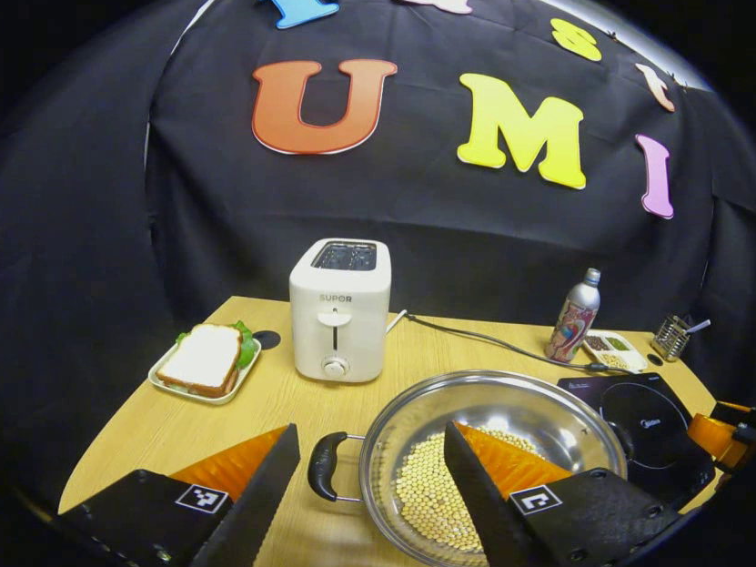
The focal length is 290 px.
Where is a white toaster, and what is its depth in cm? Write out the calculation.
Position in the image: (339, 278)
Endpoints: (291, 310), (388, 310)
Span in pixels = 388 - 291 = 97 px
True span ≈ 10.8 cm
Distance = focal length × true span / span in pixels = 290 × 10.8 / 97 = 32.3 cm
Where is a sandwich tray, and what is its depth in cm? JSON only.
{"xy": [177, 390], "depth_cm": 28.0}
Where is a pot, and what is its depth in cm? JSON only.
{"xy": [505, 401], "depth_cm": 29.6}
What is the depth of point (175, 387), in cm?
28.3
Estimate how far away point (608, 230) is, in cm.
55.6
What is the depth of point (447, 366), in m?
0.429
